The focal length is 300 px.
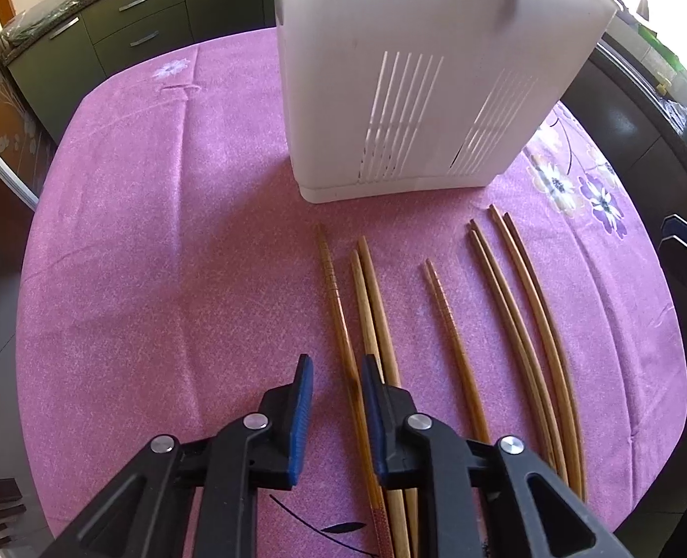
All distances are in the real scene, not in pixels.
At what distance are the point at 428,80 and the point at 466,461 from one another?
0.421 ft

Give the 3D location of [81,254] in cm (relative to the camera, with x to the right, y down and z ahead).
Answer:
(-17.2, -1.9, 14.4)

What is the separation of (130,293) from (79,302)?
0.044m

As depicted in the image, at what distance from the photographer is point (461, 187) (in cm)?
18.3

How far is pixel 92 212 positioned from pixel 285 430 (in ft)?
0.656

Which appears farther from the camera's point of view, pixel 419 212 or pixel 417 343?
pixel 419 212

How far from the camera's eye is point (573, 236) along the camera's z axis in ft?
0.606

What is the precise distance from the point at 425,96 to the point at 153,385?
18.1 centimetres

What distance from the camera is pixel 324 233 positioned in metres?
0.161

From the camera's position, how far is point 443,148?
13.9cm

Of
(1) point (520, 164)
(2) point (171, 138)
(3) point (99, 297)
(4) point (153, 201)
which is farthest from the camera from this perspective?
(1) point (520, 164)

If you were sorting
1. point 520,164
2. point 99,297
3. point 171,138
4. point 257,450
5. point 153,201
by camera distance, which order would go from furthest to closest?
point 520,164, point 171,138, point 153,201, point 99,297, point 257,450

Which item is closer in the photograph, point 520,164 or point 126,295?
point 126,295

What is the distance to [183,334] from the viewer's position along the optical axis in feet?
0.443

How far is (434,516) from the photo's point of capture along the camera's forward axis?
0.152ft

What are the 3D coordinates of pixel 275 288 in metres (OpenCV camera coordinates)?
(-0.034, 0.005, 0.148)

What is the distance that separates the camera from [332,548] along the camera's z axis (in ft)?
0.335

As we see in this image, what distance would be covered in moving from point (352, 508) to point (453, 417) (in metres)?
0.066

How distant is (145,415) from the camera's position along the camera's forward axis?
117 millimetres

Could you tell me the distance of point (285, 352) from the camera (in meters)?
0.137

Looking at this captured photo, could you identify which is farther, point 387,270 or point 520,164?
point 520,164

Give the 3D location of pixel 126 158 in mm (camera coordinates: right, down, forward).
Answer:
(-165, -95, 176)

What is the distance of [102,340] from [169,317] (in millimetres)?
48
